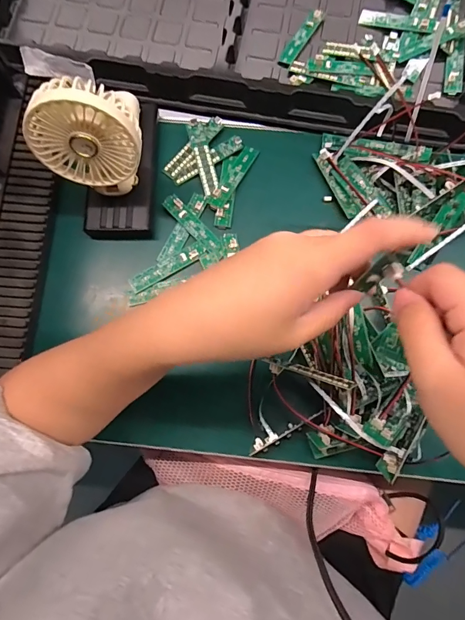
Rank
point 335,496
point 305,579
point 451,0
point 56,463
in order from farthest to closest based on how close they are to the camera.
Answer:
point 451,0, point 335,496, point 305,579, point 56,463

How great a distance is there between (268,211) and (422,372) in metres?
0.267

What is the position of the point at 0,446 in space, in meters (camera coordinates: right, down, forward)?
(-0.147, 0.087, 0.239)

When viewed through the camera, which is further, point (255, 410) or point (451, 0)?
point (451, 0)

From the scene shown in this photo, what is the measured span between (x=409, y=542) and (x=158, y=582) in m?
0.353

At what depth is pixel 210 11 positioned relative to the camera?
444mm

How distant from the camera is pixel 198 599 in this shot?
0.753 feet

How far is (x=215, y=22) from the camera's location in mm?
439

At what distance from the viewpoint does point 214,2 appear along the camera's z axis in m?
0.445

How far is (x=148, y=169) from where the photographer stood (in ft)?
1.293

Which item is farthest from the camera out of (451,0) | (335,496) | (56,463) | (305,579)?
(451,0)

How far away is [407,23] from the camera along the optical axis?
428mm

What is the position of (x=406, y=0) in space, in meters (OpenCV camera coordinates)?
(0.202, -0.358, 0.436)

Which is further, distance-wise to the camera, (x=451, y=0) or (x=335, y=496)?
(x=451, y=0)

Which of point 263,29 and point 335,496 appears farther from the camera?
point 263,29

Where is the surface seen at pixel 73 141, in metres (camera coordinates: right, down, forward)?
(-0.130, -0.138, 0.307)

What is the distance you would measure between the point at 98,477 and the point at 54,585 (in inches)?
12.51

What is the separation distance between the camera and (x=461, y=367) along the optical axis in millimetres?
161

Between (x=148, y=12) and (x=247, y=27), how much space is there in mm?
119

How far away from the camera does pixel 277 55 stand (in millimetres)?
429

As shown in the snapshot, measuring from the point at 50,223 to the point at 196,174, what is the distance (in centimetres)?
16.1

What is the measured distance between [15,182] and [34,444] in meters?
0.277

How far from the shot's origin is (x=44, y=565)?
0.214m
